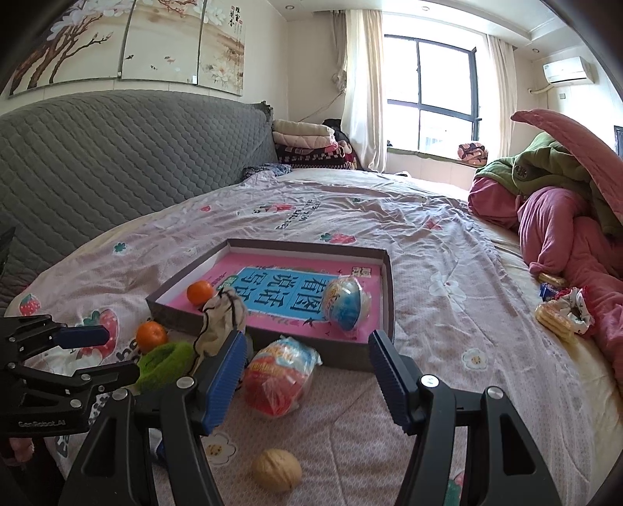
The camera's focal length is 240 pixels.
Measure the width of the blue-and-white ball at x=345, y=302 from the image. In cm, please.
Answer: approximately 5.3 cm
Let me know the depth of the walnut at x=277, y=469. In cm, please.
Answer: approximately 11.5 cm
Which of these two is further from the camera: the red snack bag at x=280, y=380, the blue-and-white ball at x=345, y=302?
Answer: the blue-and-white ball
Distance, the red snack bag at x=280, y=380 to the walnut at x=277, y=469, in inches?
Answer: approximately 2.6 in
